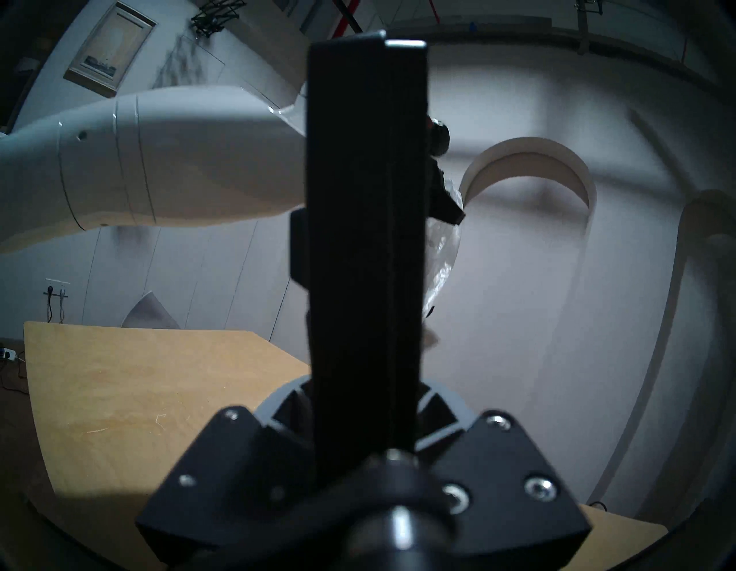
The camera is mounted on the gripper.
Prompt: For point (302, 29) and point (517, 317), which is farther from the camera?
A: point (517, 317) B: point (302, 29)
Response: B: point (302, 29)

Prompt: Estimate how far from the lens point (524, 162) is.
A: 96 cm B: 52 cm C: 175 cm
Response: C: 175 cm

Prompt: What's the camera's distance to point (277, 233)?
A: 350 cm B: 243 cm
Response: B: 243 cm

Prompt: I'm wondering how far point (524, 162) is from point (477, 104).
A: 30 cm B: 51 cm
Response: B: 51 cm

Prompt: the camera and point (119, 423) less than 10 cm apart?
A: No B: Yes
Response: A: No

Prompt: depth from camera for point (477, 104)
A: 88 cm B: 176 cm
Response: B: 176 cm

Prompt: Taking 100 cm as the threshold, is point (507, 159) beyond it from the camera?
A: No B: Yes
Response: B: Yes

